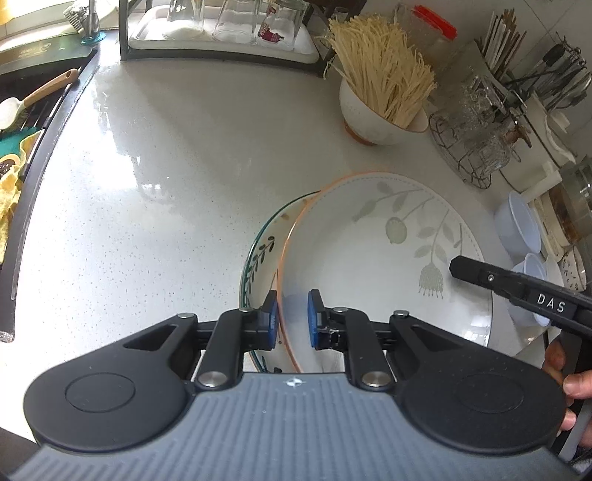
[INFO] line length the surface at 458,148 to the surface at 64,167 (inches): 21
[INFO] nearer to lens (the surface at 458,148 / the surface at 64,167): surface at 64,167
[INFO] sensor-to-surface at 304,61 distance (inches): 13
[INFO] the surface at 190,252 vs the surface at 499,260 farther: surface at 499,260
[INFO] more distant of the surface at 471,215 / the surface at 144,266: surface at 471,215
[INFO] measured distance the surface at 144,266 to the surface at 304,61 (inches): 13
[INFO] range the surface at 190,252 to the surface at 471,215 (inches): 15
